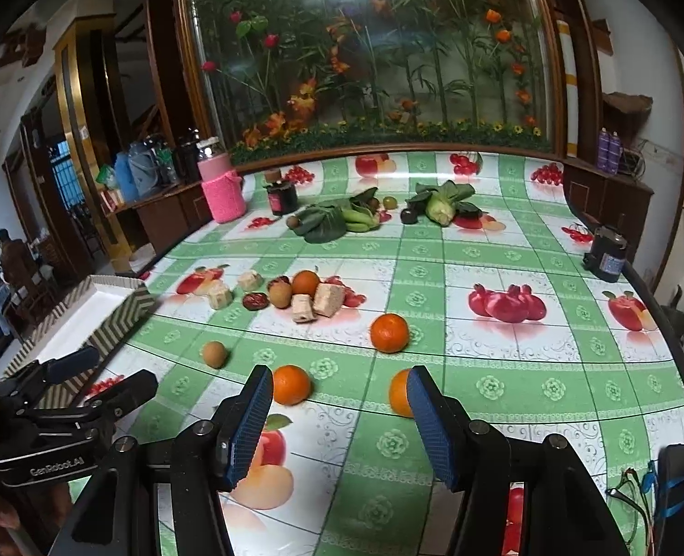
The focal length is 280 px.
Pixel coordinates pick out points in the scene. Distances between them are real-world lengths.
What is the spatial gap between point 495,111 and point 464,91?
0.173 m

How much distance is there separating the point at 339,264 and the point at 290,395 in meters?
0.198

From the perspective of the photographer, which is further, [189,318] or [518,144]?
[518,144]

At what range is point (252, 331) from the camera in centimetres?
27.2

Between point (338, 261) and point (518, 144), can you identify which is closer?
point (338, 261)

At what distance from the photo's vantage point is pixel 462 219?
16.63 inches

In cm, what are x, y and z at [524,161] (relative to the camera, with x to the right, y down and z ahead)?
(37.7, -24.8, 46.4)

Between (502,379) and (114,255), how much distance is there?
2.617 meters

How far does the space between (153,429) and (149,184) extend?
5.380ft

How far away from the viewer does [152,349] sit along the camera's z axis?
10.49 inches

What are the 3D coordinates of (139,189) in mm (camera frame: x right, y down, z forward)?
(-1194, -556, 1319)

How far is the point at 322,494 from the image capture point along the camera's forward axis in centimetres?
13.5

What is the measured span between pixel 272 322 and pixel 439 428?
0.754ft

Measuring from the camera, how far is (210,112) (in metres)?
1.229

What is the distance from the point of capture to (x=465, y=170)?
51.9 cm

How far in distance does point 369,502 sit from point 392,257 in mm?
275

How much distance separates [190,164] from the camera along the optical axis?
1.316 meters

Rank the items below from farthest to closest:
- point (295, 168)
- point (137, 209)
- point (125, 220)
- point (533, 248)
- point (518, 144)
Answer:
point (125, 220), point (137, 209), point (518, 144), point (295, 168), point (533, 248)

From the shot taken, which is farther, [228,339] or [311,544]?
[228,339]

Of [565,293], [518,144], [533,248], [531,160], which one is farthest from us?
[518,144]

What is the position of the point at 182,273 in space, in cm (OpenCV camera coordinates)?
(-26.0, -1.1, 41.0)

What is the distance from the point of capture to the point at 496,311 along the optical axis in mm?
247

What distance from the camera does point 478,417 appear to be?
16.4 centimetres
